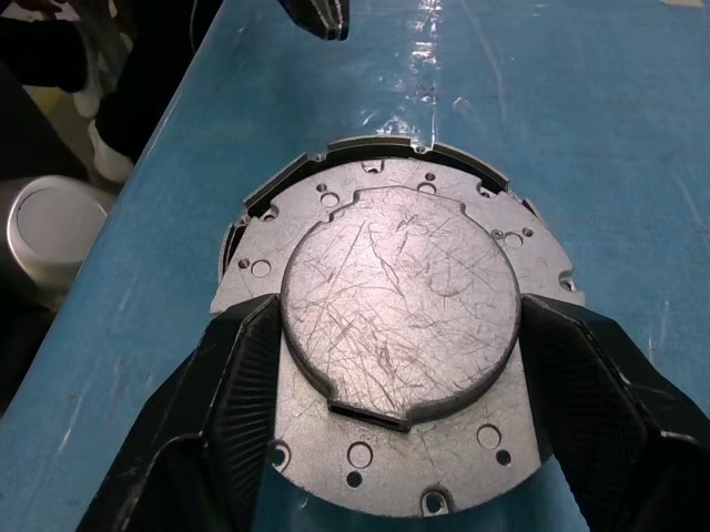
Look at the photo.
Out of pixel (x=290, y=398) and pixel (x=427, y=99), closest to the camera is pixel (x=290, y=398).
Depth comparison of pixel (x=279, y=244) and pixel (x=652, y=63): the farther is pixel (x=652, y=63).
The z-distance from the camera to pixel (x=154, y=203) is 0.192 meters.
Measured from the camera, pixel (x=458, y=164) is 0.149 meters away.
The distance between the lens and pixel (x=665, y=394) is 0.063 meters.
